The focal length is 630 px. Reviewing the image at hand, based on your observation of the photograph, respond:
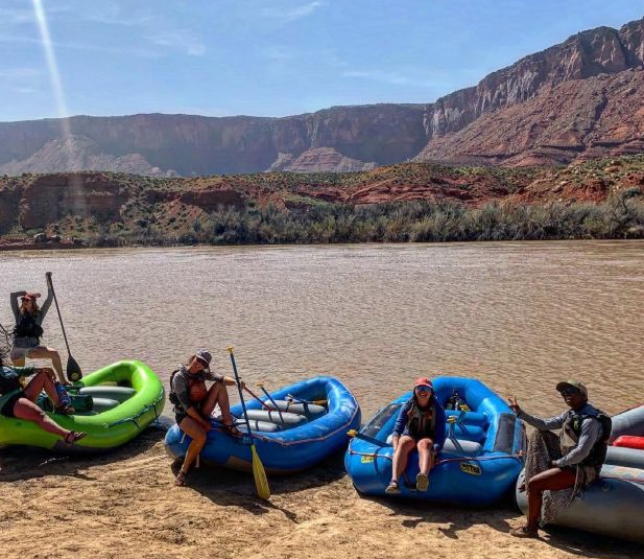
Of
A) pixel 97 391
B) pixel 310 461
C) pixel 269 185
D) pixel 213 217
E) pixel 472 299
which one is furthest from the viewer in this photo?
pixel 269 185

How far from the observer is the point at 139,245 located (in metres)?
49.8

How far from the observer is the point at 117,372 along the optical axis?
8.23 m

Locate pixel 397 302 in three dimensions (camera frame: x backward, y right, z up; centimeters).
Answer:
(-1663, 200, -61)

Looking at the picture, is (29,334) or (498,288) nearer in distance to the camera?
(29,334)

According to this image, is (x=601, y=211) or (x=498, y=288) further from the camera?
(x=601, y=211)

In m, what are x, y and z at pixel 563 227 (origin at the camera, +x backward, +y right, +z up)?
(-37.06, 14.27, 3.08)

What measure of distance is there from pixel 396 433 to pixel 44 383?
3593 mm

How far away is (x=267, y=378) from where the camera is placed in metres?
9.61

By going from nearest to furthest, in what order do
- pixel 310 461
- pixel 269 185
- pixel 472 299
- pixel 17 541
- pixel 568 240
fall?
pixel 17 541 < pixel 310 461 < pixel 472 299 < pixel 568 240 < pixel 269 185

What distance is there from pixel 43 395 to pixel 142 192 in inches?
2294

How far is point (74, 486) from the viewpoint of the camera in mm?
5730

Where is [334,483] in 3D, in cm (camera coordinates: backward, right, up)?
(-603, 12, -198)

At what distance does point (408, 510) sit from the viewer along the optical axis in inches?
210

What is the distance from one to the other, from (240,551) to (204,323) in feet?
33.5

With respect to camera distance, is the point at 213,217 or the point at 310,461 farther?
the point at 213,217

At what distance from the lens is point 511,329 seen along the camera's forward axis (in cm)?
1279

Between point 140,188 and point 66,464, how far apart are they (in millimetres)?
59743

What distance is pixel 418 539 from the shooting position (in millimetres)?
4747

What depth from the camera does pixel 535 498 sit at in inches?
185

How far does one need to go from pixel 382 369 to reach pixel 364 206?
140 feet

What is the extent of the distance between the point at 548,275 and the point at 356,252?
15104 millimetres

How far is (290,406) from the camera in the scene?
7120 mm
